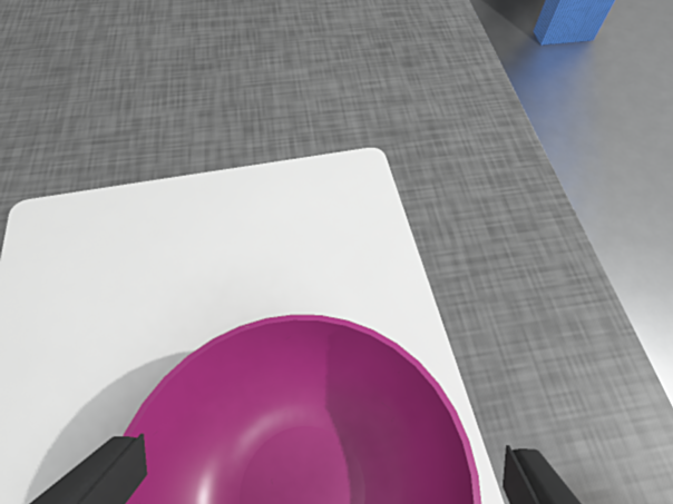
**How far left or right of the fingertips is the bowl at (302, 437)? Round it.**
1 in left

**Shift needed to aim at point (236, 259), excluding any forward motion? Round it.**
3 in left and 1 in up

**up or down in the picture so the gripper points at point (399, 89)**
Up

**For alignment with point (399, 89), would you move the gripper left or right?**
Right

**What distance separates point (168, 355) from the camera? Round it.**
9 in

